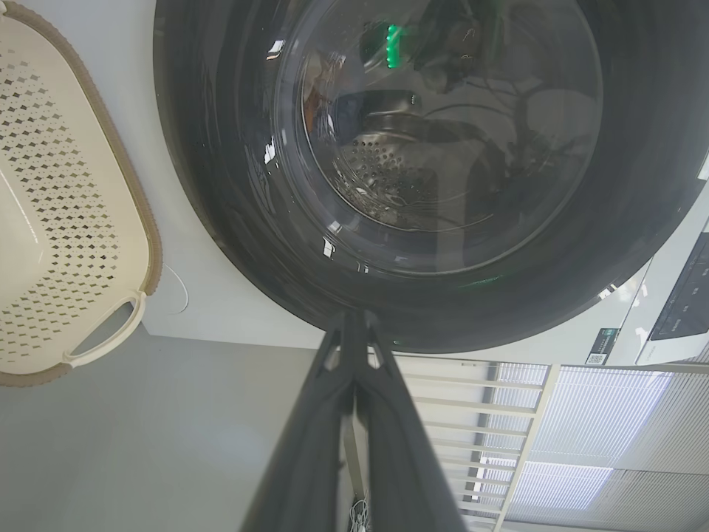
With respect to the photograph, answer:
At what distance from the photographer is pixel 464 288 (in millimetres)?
363

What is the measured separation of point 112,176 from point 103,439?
1.151 ft

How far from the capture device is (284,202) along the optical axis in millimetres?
349

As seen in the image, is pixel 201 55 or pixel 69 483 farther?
pixel 69 483

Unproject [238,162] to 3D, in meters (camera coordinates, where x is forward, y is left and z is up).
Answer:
(0.311, 0.100, 0.089)

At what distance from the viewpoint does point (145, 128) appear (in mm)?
331

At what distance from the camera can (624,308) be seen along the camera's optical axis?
36.9cm

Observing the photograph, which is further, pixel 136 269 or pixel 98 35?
pixel 136 269

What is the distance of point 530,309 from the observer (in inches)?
13.59

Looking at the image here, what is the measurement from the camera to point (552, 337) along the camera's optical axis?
16.01 inches

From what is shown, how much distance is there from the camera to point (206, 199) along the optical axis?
1.062 feet

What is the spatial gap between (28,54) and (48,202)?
15.4 centimetres

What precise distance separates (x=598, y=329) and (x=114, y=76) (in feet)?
1.776

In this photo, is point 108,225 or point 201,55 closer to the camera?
point 201,55

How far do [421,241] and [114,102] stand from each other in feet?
1.053

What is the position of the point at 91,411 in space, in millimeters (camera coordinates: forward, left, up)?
(452, 328, -182)

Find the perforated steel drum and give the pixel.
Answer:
(379, 174)

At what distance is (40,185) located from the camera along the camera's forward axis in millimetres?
358
